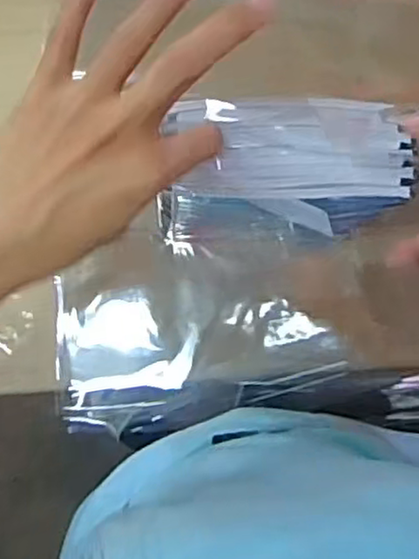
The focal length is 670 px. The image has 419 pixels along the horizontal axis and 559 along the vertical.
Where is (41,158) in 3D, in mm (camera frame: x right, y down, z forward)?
(-72, -53, 278)

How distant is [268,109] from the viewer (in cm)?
40.4

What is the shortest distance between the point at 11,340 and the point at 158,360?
134 millimetres

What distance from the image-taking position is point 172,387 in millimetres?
612

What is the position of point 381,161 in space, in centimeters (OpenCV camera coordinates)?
(10.5, -7.4, 40.9)

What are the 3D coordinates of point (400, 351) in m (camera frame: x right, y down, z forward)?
(0.178, 0.064, 0.647)

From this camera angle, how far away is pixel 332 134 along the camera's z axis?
406 millimetres

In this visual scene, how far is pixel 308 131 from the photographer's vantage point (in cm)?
40.6

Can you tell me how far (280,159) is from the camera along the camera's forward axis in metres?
0.41

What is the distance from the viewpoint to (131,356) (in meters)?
0.61

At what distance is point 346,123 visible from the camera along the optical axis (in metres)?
0.41

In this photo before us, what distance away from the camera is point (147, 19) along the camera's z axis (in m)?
0.27

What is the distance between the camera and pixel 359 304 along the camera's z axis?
0.64 metres
